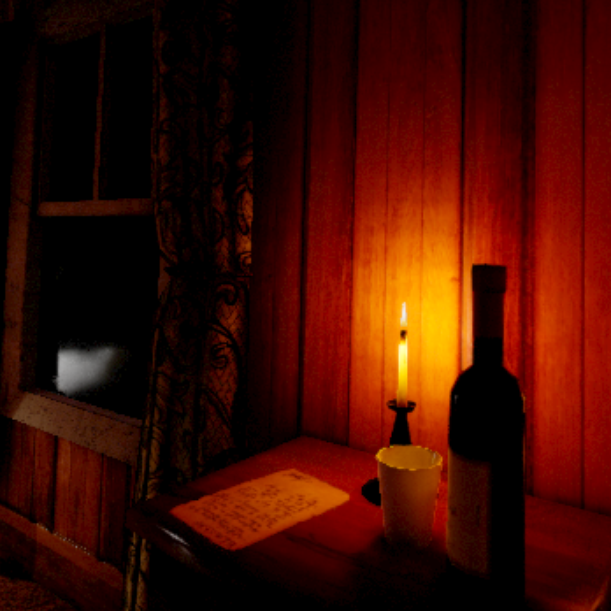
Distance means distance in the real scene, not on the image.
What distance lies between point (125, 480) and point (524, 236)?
1582 mm

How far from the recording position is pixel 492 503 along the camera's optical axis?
0.78m

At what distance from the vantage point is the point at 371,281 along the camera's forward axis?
140cm

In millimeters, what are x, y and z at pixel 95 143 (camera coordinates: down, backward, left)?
(-626, -2134, 784)

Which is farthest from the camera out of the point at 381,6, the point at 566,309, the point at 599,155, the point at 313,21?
the point at 313,21

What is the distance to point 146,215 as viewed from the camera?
2.01m

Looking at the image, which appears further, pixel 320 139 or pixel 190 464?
pixel 190 464

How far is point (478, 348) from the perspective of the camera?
2.63 ft

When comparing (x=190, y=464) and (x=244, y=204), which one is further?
(x=190, y=464)

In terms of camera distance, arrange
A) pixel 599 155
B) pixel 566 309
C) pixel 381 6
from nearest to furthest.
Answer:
pixel 599 155
pixel 566 309
pixel 381 6

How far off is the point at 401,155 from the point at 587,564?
2.92ft

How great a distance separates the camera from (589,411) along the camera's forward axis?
3.62ft

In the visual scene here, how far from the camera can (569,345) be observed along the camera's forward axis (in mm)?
1113

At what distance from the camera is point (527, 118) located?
1.12 meters

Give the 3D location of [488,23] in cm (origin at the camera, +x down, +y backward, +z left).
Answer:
(-63, -115, -41)

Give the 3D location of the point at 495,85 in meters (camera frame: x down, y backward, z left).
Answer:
(-0.49, -1.15, -0.42)

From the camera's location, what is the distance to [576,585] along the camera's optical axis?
876 mm

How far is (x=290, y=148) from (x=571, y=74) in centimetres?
76

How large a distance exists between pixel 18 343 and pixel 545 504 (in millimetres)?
2124

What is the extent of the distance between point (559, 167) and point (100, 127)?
169cm

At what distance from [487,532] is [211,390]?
0.89 m

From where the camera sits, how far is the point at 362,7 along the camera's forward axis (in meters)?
1.35
